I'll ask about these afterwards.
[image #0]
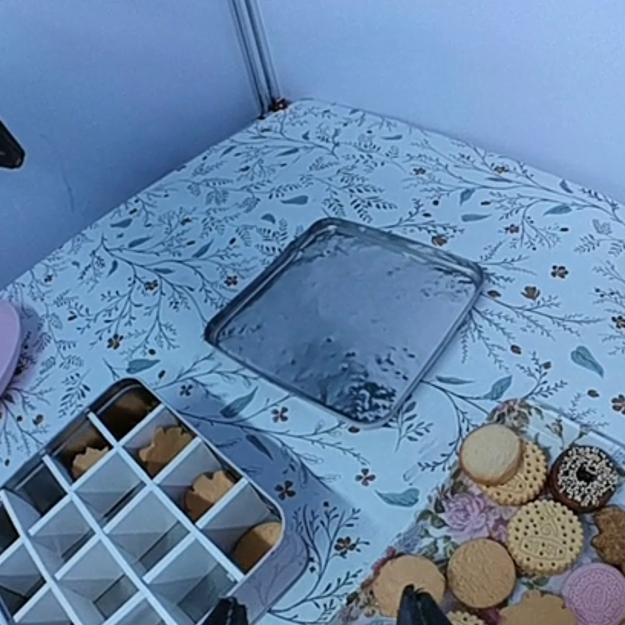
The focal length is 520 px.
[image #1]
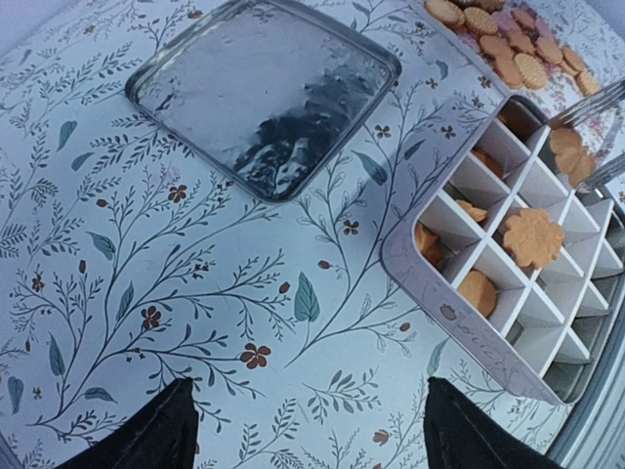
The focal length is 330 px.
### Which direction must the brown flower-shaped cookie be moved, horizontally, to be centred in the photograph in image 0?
left

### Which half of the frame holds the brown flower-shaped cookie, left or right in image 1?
right

